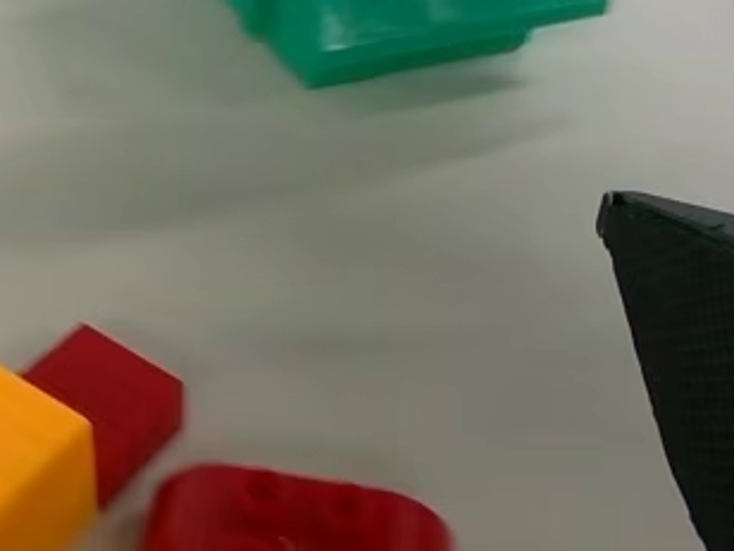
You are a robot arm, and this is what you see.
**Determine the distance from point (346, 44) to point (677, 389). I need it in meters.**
0.254 m

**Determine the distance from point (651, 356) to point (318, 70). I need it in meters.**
0.255 m

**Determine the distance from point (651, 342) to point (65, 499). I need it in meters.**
0.128 m

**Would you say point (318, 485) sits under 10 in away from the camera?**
yes

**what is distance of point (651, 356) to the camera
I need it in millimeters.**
100 mm

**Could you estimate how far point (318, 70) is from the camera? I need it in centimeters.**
33.6 cm

